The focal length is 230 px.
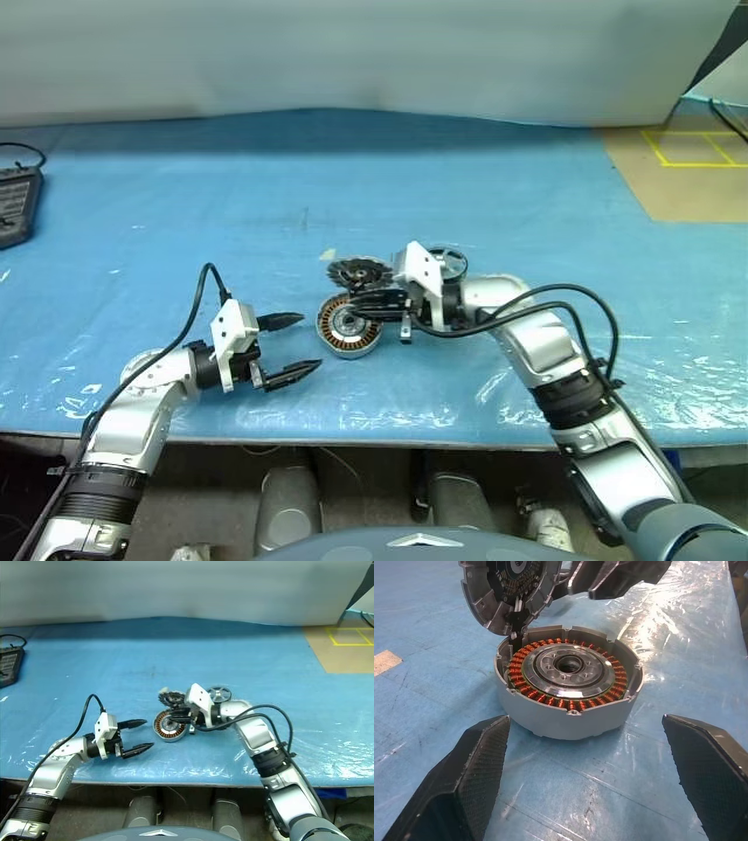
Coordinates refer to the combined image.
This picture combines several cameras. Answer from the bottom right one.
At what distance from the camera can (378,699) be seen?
0.494 ft

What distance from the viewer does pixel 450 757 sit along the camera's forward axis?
0.067 meters

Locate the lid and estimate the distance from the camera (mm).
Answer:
(511, 587), 139 mm

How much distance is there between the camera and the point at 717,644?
252 millimetres

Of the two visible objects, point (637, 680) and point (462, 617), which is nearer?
point (637, 680)

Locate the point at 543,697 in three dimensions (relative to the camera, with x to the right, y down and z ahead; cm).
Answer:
(-0.9, -0.3, 12.7)

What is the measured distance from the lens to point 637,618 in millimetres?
278

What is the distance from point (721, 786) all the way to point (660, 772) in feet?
0.214

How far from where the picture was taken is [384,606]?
24.5 cm

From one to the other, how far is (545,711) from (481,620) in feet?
0.204

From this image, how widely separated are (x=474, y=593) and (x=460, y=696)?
73 millimetres

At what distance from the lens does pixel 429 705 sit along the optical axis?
150 millimetres

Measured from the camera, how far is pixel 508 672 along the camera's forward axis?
0.141 m

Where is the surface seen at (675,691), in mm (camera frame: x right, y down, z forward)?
(92, -9, 184)

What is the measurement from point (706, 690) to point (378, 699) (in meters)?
0.246

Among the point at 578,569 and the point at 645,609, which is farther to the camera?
the point at 645,609

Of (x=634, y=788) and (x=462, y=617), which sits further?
(x=462, y=617)

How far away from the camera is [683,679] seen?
0.645ft
